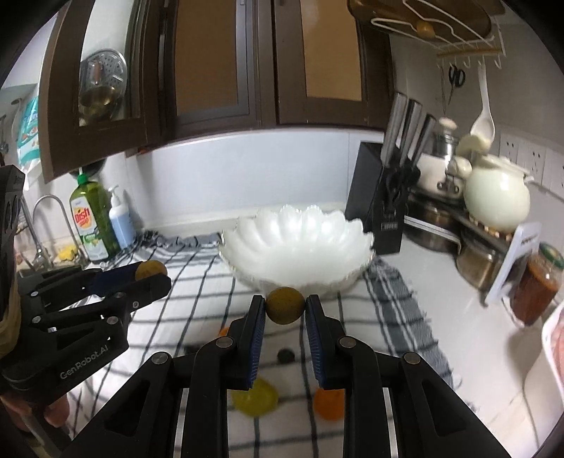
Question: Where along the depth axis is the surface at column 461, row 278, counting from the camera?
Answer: That's 35.0 centimeters.

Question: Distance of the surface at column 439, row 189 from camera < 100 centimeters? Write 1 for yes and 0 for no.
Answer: 1

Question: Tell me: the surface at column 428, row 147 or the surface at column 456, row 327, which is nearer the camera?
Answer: Should be the surface at column 456, row 327.

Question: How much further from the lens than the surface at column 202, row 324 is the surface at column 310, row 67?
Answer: By about 14.7 centimeters.

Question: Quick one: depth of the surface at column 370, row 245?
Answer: Roughly 36.6 centimeters from the viewpoint.

